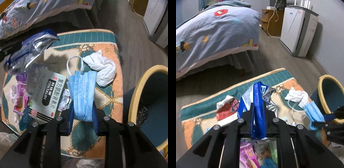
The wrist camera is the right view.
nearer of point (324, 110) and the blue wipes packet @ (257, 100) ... blue wipes packet @ (257, 100)
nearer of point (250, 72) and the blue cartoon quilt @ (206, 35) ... blue cartoon quilt @ (206, 35)
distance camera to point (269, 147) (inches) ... 7
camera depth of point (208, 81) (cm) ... 57
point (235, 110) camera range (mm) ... 214
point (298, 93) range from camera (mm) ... 259
